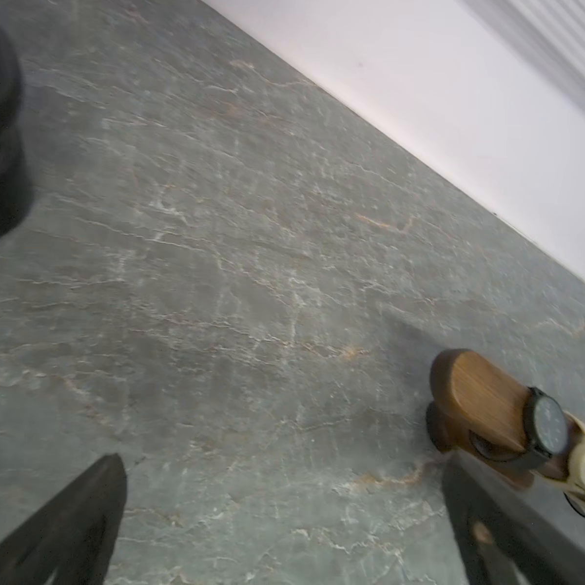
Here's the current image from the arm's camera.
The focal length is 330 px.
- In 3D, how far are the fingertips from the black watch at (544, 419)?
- Looks like 0.264 m.
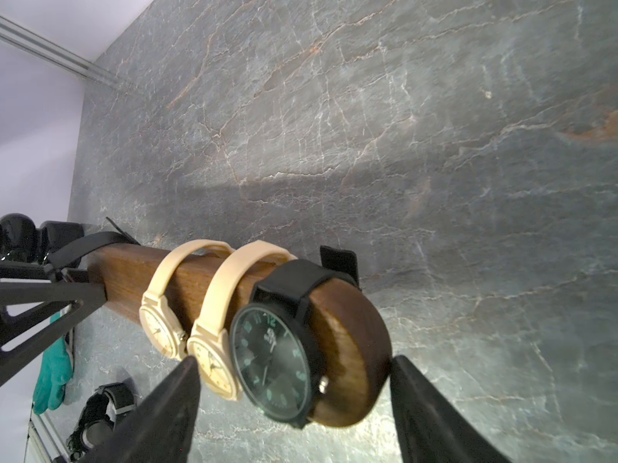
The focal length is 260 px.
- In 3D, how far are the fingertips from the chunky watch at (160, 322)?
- Looks like 0.078 m.
